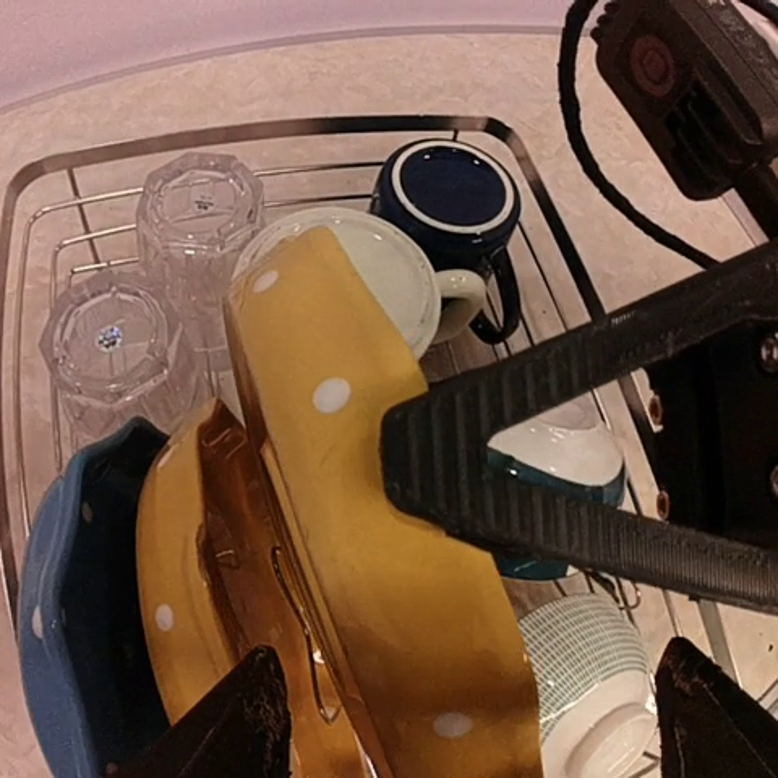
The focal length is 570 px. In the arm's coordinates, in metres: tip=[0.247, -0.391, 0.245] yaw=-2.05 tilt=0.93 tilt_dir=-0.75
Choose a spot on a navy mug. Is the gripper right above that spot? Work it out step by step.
Navy mug: pixel (446, 193)
Where the gripper would land: (470, 673)
Gap right in the picture ≈ 0.033 m (measured parallel to the ground, though from here the point appears left of the landing spot)
Gap up in the picture ≈ 0.228 m
Picture right, in the arm's axes = (cos(yaw), sin(yaw)) = (cos(-2.05), sin(-2.05)) = (-0.461, -0.887)
Picture up, in the arm's axes = (-sin(yaw), cos(yaw)) = (0.887, -0.461)
Move = gap right * picture right + gap up * picture up = 0.033 * (-0.461, -0.887) + 0.228 * (0.887, -0.461) = (0.187, -0.134) m
Goal = tip + move = (0.247, -0.391) + (0.187, -0.134) = (0.434, -0.525) m
Length of the move = sqrt(0.187^2 + (-0.134)^2) = 0.230 m
Lined up (within 0.02 m)? 0.230 >= 0.02, so no
